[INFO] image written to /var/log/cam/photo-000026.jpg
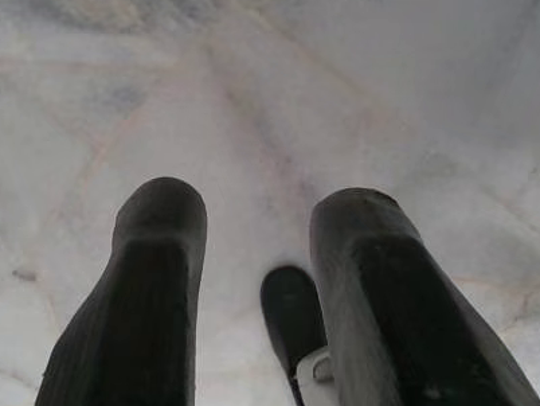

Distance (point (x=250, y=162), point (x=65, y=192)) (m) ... 0.22
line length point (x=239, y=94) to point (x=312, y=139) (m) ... 0.10
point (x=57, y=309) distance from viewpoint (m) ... 0.63
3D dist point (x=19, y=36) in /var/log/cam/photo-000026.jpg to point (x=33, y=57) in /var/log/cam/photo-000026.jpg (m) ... 0.03
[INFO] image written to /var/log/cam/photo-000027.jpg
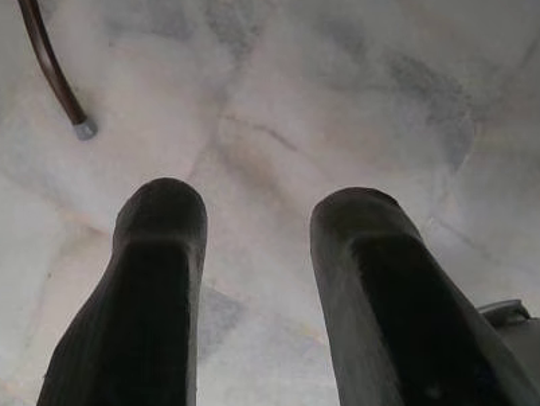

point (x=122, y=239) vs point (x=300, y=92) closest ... point (x=122, y=239)
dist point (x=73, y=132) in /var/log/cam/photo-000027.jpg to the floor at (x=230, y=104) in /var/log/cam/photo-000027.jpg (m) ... 0.20
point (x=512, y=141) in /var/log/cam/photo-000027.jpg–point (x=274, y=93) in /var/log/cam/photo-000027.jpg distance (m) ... 0.27
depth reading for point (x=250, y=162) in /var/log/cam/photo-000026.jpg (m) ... 0.63
